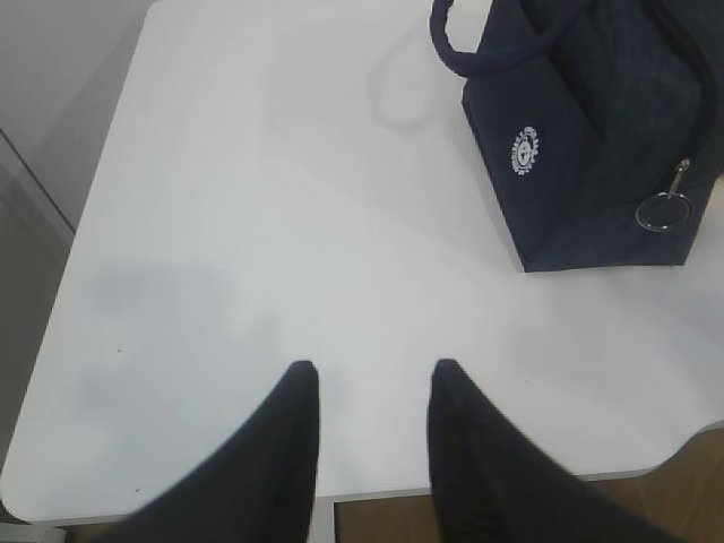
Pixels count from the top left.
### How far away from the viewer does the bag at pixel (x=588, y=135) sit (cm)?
32.4 cm

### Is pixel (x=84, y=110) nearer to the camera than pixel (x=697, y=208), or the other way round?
pixel (x=697, y=208)

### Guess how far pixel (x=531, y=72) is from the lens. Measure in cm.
38.0 cm

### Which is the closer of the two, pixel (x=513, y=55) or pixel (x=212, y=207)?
pixel (x=513, y=55)

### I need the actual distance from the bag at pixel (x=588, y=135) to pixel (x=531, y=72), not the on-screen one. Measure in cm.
8.0 cm

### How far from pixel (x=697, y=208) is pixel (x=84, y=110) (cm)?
70.1 cm

